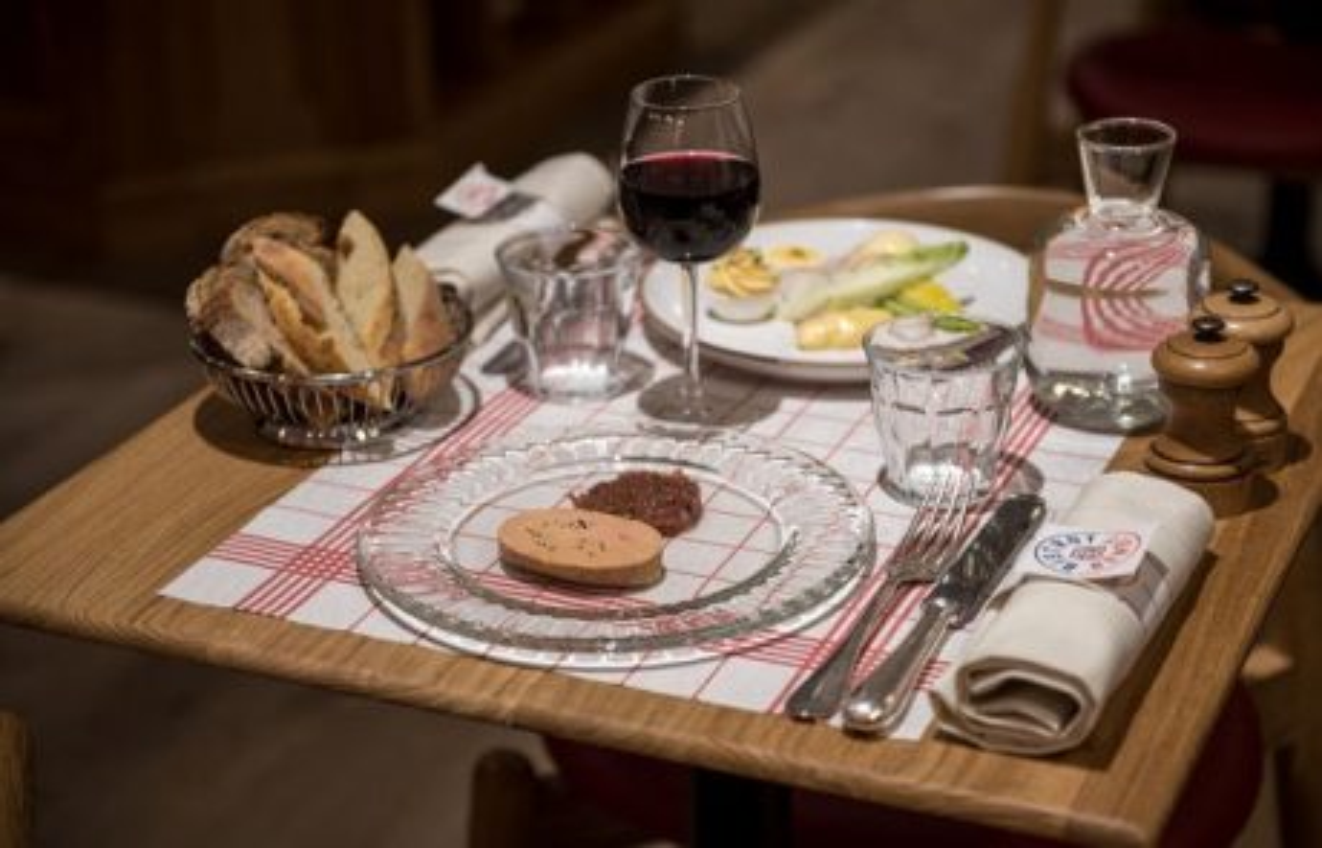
1. I'm checking: the wine glass further than 0.9 m from the camera? Reply YES or NO.
YES
2. what is distance of the plate of vegetables at (834, 291) to the camera
[metres]
2.17
3. At what distance from the camera does the white ceramic plate at (837, 237) appear in metres?
2.30
4. Can you measure the glass charger plate at (682, 616) to the plate of vegetables at (834, 291) in metres?
0.40
5. Please verify whether the lens is less than 4 m from the spot at pixel (251, 619). Reply YES or NO.
YES
6. What's the z-distance of the glass carafe at (1113, 283) from the camera in metres?
2.01
